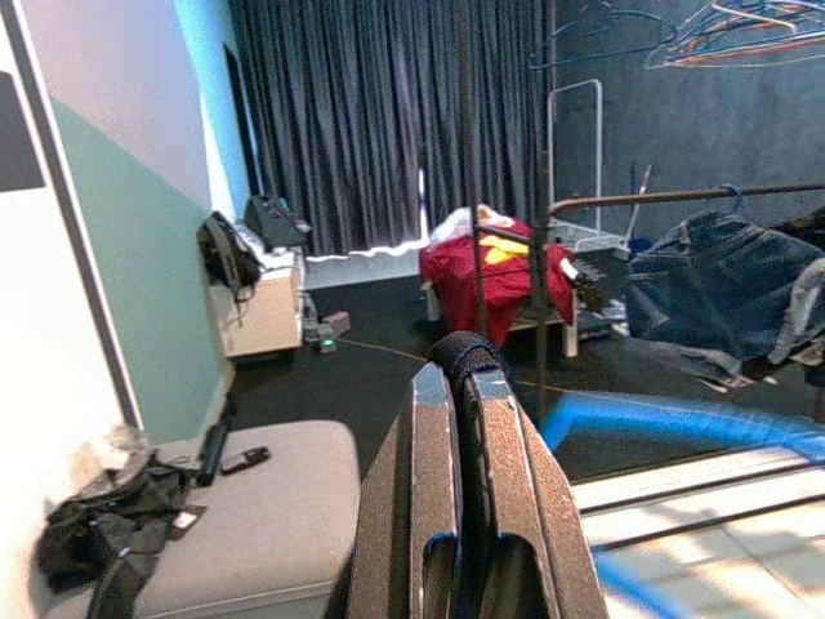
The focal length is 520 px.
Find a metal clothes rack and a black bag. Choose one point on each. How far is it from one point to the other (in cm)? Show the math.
Metal clothes rack: pixel (536, 241), depth ≈ 95.0 cm
Black bag: pixel (105, 538), depth ≈ 87.7 cm
Offset in the image plane ≈ 90.5 cm
Depth offset = 95.0 - 87.7 = 7.3 cm
Straight-line distance = sqrt(offset in the image plane^2 + depth offset^2) = sqrt(90.5^2 + 7.3^2) = 90.8 cm
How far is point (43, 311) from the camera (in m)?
0.98
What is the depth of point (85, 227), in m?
1.20
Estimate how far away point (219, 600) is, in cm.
86.4
